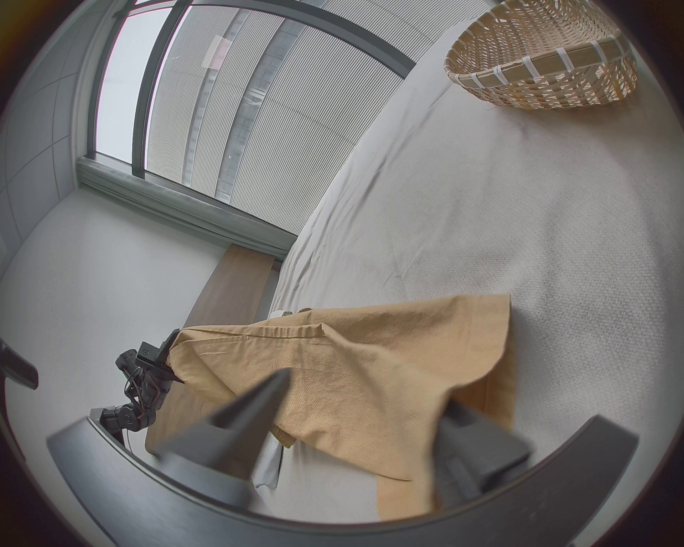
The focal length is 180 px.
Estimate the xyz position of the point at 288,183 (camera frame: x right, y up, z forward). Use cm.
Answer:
(-39.6, 68.2, 126.3)

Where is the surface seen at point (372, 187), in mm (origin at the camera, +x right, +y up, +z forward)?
(75, 208, 411)

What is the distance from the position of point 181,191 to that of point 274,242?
929 mm

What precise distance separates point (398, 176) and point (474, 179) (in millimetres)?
186

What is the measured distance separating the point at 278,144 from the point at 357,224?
3.661 feet

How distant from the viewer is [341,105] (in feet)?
2.925

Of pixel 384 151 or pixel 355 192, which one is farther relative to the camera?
pixel 355 192

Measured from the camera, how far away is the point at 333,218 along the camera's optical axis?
59.5cm

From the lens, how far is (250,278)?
4.203 ft

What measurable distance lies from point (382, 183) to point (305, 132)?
3.396 feet

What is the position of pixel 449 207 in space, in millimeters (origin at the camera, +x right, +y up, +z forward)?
(124, 78, 187)

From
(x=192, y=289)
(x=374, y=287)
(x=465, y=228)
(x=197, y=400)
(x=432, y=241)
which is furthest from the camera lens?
(x=192, y=289)

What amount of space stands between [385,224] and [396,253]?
0.264 ft

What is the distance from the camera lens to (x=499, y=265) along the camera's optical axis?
118 mm

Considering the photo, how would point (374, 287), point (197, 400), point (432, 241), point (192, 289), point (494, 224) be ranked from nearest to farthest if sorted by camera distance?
point (494, 224) < point (432, 241) < point (374, 287) < point (197, 400) < point (192, 289)

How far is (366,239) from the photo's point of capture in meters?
0.344

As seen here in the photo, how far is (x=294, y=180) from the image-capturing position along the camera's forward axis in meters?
1.254

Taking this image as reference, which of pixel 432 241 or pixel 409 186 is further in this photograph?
pixel 409 186

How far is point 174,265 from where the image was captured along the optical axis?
104.4 centimetres

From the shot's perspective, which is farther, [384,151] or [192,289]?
[192,289]

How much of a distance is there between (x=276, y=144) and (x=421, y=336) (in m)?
1.412

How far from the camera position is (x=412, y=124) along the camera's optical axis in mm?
346

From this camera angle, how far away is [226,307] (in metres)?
1.057
